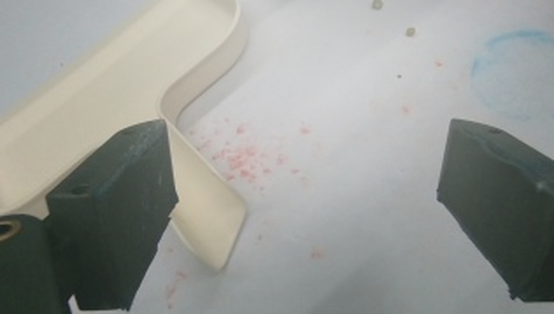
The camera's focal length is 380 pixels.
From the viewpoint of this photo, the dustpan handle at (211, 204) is 168 mm away.
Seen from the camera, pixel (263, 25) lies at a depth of 221 mm.
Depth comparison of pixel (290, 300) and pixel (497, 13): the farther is pixel (497, 13).
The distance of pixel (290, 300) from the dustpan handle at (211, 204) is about 55 mm.
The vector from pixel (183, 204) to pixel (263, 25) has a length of 114 mm.
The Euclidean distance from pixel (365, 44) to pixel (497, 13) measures 63 mm.
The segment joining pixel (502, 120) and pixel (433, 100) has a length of 28 mm.
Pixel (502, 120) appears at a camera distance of 152 mm.
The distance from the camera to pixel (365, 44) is 192 mm.
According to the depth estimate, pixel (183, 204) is 172 mm from the camera.
